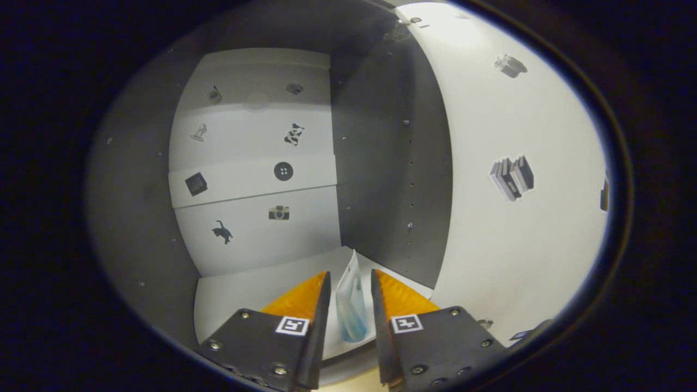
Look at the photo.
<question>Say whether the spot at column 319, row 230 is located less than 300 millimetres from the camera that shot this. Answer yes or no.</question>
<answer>no</answer>
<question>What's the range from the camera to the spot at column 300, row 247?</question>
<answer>36.9 centimetres</answer>
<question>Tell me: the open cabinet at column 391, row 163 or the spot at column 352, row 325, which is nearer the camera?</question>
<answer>the spot at column 352, row 325</answer>
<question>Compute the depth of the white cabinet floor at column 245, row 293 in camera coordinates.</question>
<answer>21.8 centimetres</answer>
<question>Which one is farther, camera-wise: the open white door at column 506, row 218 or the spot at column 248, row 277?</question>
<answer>the spot at column 248, row 277</answer>
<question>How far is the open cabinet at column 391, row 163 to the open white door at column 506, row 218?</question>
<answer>17.9 centimetres</answer>
